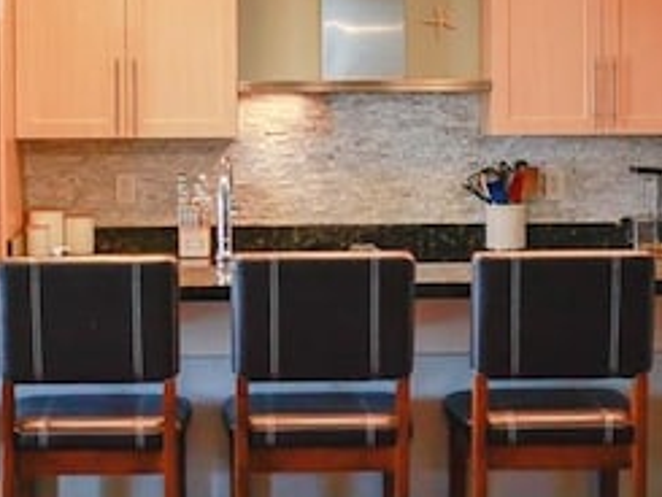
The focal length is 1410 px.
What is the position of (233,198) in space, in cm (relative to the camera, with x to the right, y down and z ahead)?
(-37, -19, 536)

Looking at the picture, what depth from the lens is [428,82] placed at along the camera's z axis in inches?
204

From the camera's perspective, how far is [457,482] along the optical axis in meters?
3.24

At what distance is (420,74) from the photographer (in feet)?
17.1

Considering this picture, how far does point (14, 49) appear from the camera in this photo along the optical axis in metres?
4.84

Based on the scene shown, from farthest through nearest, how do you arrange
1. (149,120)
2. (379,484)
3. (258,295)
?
1. (149,120)
2. (379,484)
3. (258,295)

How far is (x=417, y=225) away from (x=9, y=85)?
64.6 inches

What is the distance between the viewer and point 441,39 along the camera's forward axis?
523 centimetres

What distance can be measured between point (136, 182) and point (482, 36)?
4.60 ft

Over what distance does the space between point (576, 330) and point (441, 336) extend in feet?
1.56

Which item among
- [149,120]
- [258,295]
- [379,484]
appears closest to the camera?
[258,295]

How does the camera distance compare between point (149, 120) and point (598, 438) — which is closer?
point (598, 438)

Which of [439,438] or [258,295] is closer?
[258,295]

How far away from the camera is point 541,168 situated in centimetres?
546

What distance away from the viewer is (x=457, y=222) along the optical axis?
5469mm

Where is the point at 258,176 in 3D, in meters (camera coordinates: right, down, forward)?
(-0.28, -0.27, 5.38)

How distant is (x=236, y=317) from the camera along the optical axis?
2.83m

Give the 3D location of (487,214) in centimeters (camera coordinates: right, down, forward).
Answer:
(58, -13, 526)

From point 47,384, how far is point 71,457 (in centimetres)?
16

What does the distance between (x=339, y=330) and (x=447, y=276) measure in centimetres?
43

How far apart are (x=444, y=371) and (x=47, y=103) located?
7.11 feet

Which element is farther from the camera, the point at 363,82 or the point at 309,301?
the point at 363,82

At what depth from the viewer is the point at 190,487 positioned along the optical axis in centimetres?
331
